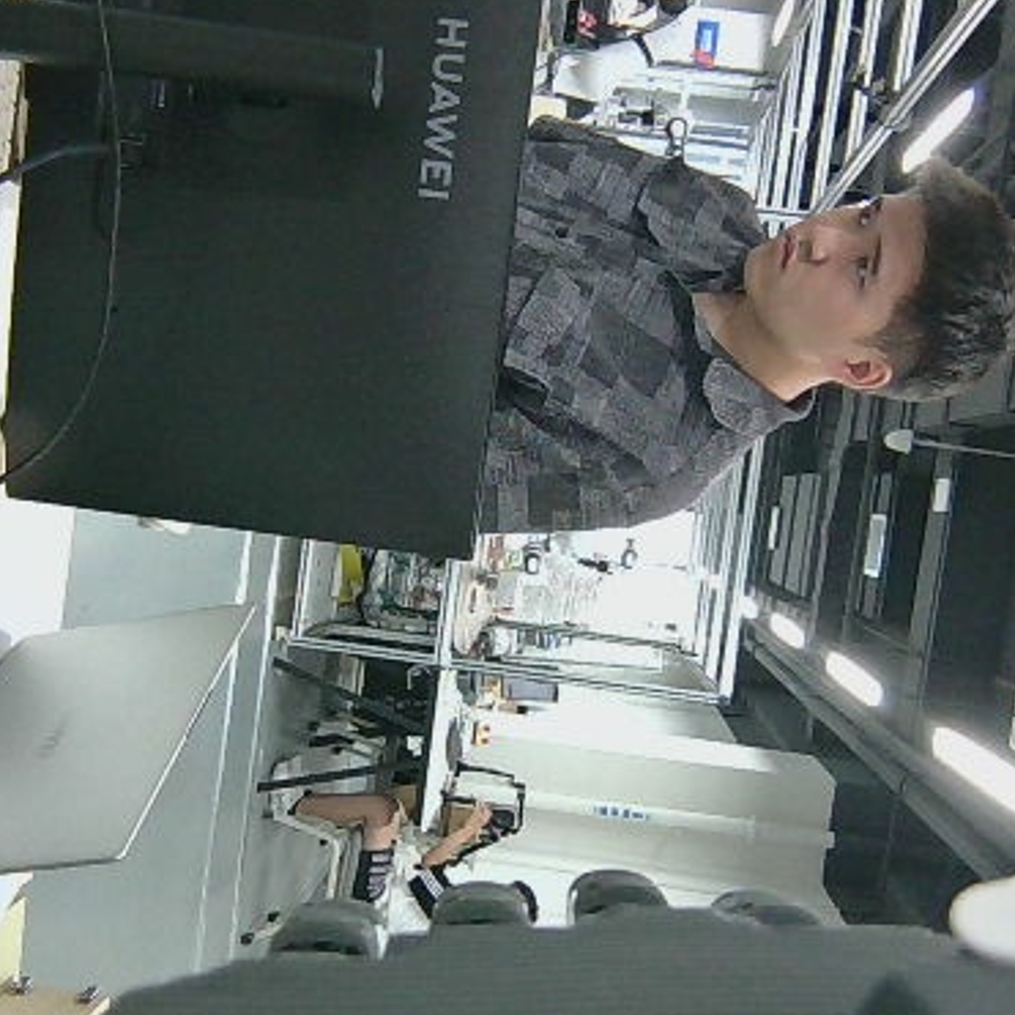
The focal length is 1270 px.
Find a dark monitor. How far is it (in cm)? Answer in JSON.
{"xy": [305, 343], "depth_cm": 78.8}
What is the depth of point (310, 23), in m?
0.774
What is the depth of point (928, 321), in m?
1.018
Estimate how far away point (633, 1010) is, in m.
0.100
